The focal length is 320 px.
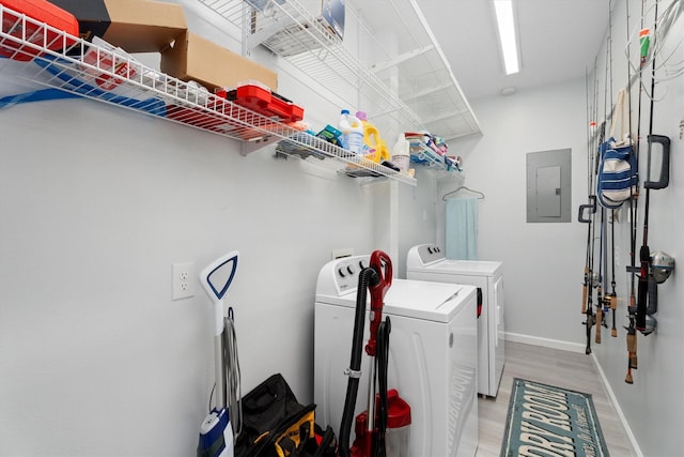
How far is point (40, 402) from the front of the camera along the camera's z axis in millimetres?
806

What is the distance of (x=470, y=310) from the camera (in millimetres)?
1698

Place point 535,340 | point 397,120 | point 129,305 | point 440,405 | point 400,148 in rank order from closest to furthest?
point 129,305
point 440,405
point 400,148
point 397,120
point 535,340

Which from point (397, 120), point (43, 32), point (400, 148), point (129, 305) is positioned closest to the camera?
point (43, 32)

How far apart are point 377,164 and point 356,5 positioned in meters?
1.28

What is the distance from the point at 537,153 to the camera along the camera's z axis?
3.50m

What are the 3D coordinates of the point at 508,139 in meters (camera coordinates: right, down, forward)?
(1.90, -1.02, 3.65)

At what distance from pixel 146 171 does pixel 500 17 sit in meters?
2.49

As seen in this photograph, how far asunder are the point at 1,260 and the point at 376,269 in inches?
42.2

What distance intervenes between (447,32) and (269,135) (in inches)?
84.0

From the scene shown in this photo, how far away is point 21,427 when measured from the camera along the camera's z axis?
778 millimetres

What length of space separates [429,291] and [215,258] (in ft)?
3.62

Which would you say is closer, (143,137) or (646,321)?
(143,137)

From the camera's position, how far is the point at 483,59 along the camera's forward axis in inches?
116

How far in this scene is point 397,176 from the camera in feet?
6.64

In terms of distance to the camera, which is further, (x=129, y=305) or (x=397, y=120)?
(x=397, y=120)

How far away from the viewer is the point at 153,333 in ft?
3.41

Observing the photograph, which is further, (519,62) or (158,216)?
(519,62)

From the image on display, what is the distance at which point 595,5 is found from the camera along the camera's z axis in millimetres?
2254

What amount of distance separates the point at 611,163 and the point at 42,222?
255 cm

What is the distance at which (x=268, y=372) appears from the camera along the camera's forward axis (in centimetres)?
148

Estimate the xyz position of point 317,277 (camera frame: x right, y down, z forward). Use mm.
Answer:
(-132, 269, 1741)

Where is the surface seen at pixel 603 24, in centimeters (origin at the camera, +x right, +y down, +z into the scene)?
(202, -158, 246)
